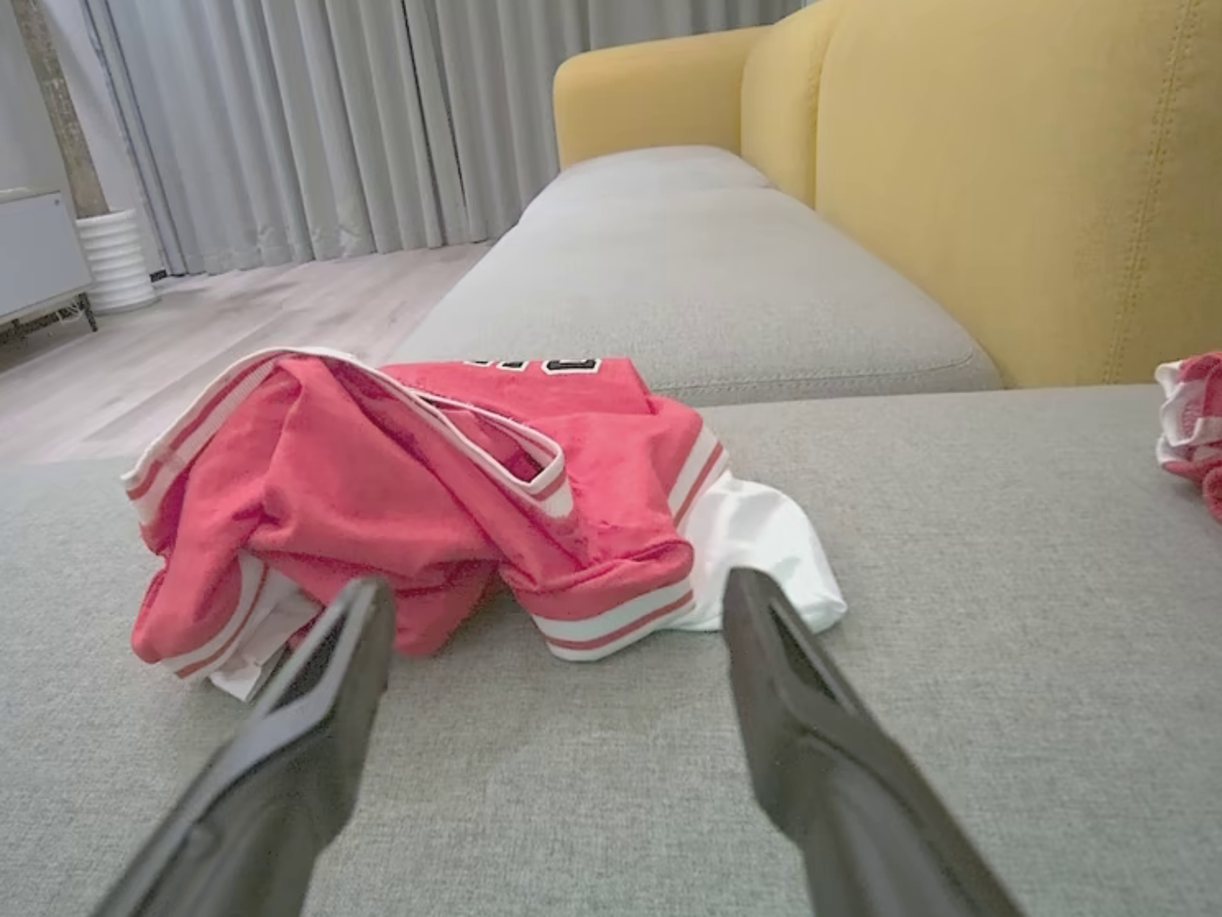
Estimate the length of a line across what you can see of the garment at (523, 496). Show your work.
True size: about 21.4 cm
Opposite edges: (142, 529), (734, 479)
Size in pixels = sqrt((734 - 142)^2 + (529 - 479)^2) = 594 px
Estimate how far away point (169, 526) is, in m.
0.266
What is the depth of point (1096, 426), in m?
0.400
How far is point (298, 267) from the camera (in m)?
3.857
